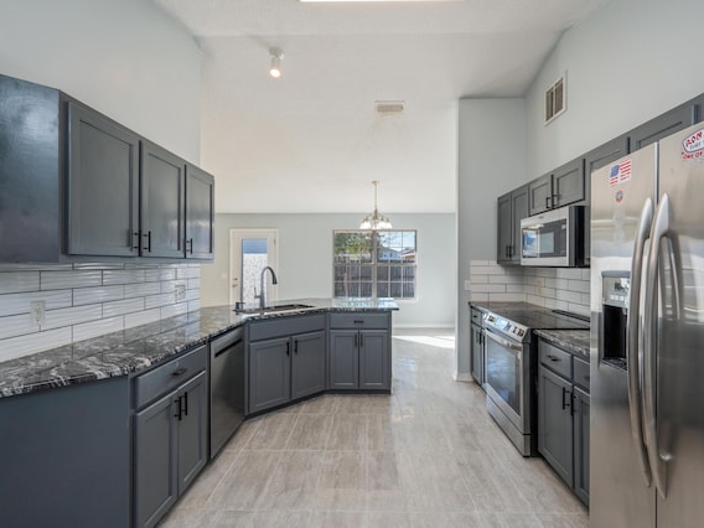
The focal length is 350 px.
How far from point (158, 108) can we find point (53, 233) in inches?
59.8

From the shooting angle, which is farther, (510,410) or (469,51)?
(469,51)

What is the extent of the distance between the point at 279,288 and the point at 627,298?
7.00 m

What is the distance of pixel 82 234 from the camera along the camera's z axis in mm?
1601

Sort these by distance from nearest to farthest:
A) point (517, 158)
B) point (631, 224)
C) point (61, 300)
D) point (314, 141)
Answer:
point (631, 224), point (61, 300), point (517, 158), point (314, 141)

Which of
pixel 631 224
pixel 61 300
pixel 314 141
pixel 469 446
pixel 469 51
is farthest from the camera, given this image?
pixel 314 141

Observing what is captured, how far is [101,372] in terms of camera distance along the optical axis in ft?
4.78

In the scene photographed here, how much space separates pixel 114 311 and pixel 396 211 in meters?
5.91

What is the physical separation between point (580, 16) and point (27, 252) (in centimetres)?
382

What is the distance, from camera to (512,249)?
135 inches

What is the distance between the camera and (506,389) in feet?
8.54

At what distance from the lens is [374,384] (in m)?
3.47

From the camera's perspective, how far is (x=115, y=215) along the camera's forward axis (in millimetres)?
1828

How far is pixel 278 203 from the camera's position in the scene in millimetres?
7177

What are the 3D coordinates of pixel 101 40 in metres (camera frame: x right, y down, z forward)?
(-1.46, -1.30, 2.09)

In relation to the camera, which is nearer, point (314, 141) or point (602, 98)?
point (602, 98)

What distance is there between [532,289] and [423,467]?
230 cm

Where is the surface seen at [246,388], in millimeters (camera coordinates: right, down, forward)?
(-858, 1014, 2880)

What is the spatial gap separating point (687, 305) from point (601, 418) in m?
0.66

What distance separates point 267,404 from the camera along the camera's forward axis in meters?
3.00

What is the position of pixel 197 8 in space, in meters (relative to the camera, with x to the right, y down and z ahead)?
(-1.11, -1.84, 2.56)

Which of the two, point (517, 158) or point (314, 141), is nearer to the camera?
point (517, 158)

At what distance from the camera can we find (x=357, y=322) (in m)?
3.46
